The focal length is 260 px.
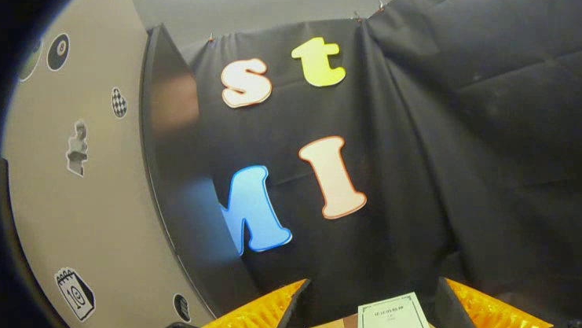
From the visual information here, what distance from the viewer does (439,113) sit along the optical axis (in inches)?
26.94

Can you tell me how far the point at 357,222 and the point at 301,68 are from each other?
70.0 centimetres

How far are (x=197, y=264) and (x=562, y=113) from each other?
847 millimetres

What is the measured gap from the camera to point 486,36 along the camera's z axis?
46.9cm

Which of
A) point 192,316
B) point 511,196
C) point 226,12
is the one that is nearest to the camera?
point 192,316

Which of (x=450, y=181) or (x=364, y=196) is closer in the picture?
(x=450, y=181)

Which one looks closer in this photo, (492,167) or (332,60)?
(492,167)

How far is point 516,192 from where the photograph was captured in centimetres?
47.2

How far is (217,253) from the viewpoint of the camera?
48.0 cm

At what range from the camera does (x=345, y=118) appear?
90.0 cm

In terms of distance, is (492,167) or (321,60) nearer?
(492,167)

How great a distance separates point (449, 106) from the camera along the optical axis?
0.65 meters

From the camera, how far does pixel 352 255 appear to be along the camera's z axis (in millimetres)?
808

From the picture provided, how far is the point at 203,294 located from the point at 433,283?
2.631ft

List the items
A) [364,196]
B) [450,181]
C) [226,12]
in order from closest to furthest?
[450,181], [364,196], [226,12]

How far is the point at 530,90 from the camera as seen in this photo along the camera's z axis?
0.39 m

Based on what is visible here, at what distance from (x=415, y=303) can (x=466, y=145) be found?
1.753 feet

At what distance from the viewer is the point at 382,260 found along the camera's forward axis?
2.620 ft

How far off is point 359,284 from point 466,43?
0.99 meters

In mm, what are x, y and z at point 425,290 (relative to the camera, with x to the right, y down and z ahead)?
(461, 539, 725)

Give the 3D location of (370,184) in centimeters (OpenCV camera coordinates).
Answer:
(27.6, 8.1, 84.9)

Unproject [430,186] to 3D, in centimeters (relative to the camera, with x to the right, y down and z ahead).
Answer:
(45.0, 8.0, 73.0)

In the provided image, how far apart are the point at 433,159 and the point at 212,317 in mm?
750
